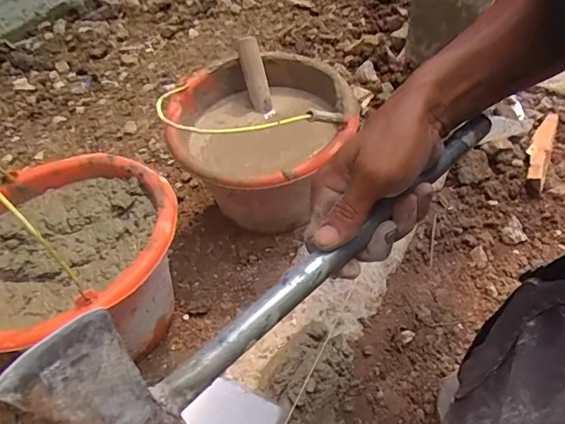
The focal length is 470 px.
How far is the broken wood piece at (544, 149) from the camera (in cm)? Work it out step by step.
Endpoints: (550, 113), (533, 195)
Real size ≈ 15.9 cm
Apparent size = √((550 − 533)² + (195 − 113)²) = 84 px
Depth = focal length × real size / apparent size = 470 × 15.9 / 84 = 89.0 cm
